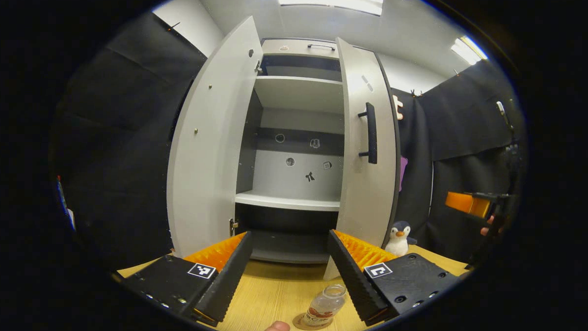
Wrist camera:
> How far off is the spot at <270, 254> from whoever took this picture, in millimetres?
417 millimetres.
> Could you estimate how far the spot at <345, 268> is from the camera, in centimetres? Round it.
9 centimetres.
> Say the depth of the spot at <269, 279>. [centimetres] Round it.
40 centimetres.
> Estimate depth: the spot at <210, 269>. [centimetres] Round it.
7 centimetres.
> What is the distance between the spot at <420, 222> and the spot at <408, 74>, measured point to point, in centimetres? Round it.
158 centimetres.
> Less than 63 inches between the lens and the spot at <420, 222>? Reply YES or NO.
YES.
